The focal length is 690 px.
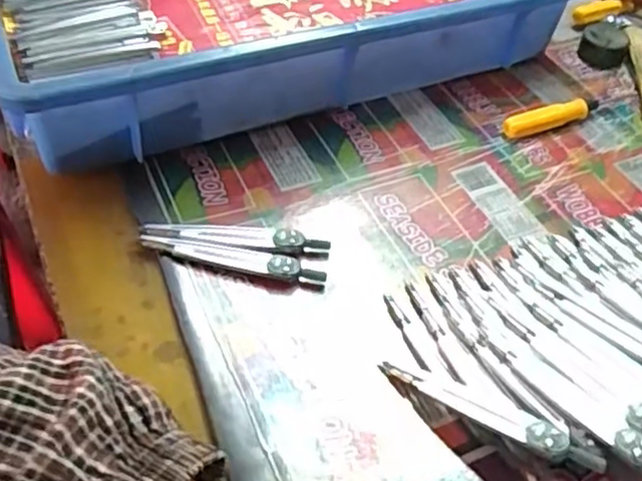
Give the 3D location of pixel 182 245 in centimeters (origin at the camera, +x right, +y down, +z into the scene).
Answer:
(-8.0, 0.2, 40.1)

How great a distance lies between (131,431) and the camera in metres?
0.281

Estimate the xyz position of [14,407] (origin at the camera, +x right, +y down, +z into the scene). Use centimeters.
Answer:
(-11.9, 6.5, 27.7)

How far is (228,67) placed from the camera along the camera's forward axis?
409 mm

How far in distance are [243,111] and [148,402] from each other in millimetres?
222

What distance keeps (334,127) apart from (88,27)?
0.197m

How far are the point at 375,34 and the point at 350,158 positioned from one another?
0.086 m

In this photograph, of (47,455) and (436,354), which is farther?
(436,354)

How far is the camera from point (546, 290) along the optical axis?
385 mm

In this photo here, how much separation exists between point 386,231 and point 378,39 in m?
0.130

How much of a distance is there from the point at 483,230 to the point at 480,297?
0.064 m

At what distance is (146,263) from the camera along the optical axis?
0.399 m

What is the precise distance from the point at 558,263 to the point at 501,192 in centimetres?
7.1

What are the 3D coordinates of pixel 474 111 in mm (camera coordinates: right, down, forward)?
(117, -98, 519)

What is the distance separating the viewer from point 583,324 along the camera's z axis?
1.185 ft

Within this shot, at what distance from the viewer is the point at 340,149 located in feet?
1.574

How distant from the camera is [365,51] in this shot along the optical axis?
45.6 cm

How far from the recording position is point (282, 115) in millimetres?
476

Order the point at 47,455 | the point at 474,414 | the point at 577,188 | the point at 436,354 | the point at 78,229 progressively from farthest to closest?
the point at 577,188
the point at 78,229
the point at 436,354
the point at 474,414
the point at 47,455

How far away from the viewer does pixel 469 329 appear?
369mm

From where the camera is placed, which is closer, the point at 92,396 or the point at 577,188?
the point at 92,396

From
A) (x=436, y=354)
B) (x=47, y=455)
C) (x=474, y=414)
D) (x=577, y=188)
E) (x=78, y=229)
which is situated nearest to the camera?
(x=47, y=455)

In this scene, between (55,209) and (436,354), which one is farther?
(55,209)
